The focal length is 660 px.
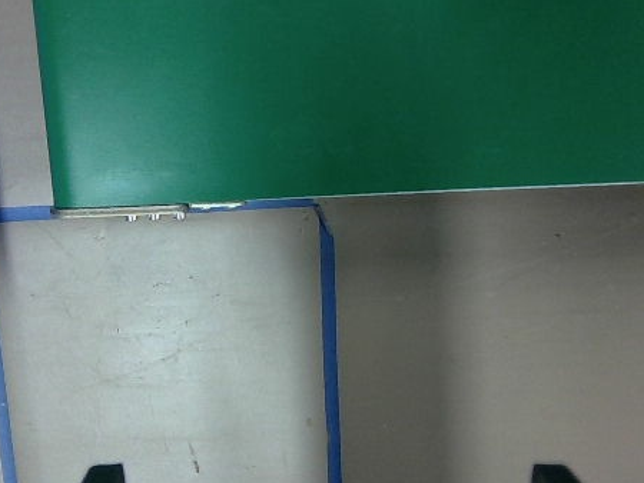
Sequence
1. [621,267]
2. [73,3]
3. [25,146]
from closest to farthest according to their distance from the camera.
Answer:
[73,3] → [25,146] → [621,267]

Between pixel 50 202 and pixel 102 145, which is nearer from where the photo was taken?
pixel 102 145

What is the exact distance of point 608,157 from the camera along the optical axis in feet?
1.30

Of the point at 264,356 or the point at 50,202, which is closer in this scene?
the point at 50,202

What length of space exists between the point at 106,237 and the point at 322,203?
15.1 centimetres

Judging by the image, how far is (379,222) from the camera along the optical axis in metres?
0.46

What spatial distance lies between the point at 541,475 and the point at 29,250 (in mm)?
397

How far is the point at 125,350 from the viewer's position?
467 millimetres

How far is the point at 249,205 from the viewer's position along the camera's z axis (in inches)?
17.84

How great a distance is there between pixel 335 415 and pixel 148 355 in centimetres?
14.3

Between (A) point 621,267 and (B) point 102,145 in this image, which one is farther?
(A) point 621,267

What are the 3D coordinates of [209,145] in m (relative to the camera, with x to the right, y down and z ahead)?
(-0.065, -0.056, 0.379)

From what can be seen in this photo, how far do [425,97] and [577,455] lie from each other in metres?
0.30

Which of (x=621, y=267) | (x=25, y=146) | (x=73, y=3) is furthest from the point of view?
(x=621, y=267)

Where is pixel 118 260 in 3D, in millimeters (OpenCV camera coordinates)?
(-142, 14, 455)

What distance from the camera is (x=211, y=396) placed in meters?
0.48

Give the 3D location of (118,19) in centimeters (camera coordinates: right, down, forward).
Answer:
(-11.4, -12.4, 36.4)

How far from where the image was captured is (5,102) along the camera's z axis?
431mm

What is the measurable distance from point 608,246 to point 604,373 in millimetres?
94

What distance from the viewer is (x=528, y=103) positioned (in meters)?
0.39

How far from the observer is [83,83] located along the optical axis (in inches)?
14.52

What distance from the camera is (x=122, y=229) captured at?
452 mm

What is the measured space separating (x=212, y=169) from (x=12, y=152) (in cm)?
15.7
